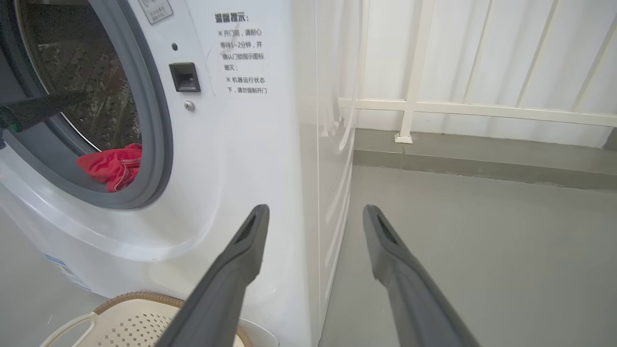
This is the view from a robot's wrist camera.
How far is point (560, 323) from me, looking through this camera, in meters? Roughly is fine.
0.41 m
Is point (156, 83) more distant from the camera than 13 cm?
Yes
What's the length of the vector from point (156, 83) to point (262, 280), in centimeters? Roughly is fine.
22 cm
